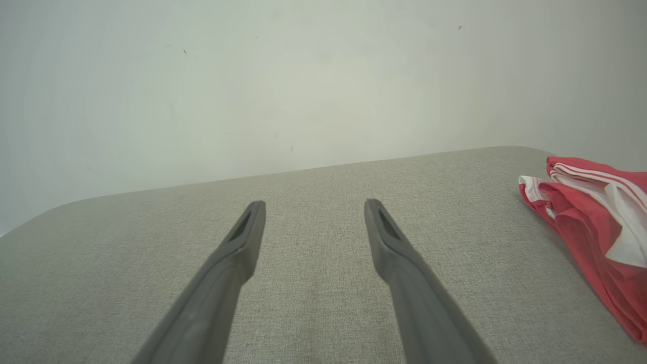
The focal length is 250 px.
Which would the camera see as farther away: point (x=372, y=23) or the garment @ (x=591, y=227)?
point (x=372, y=23)
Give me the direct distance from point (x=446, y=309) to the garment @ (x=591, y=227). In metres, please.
0.218 m
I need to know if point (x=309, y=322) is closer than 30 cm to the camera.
yes
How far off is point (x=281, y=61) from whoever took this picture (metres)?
0.538 m
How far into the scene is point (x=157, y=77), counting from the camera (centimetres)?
56.5 cm
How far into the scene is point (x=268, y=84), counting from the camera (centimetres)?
56.2 cm
